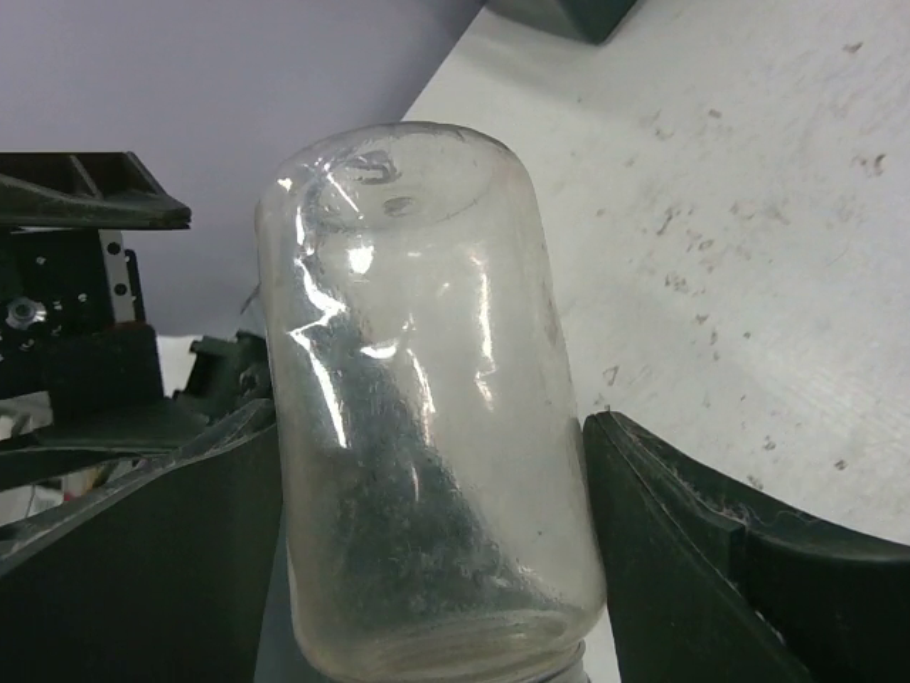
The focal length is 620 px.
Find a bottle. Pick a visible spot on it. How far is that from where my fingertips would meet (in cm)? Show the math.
Where the fingertips would meet: pixel (439, 416), depth ≈ 14.9 cm
Bottle: pixel (445, 569), depth ≈ 10.7 cm
Ahead = object depth − fingertip depth = 10.7 − 14.9 = -4.2 cm
Right of the fingertips ≈ 0.2 cm
Down from the fingertips ≈ 2.2 cm
Distance = √(ahead² + right² + down²) = √((-4.2)² + 0.2² + 2.2²) = 4.7 cm
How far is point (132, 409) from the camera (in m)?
0.289
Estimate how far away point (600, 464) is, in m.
0.132
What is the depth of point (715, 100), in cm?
46.6
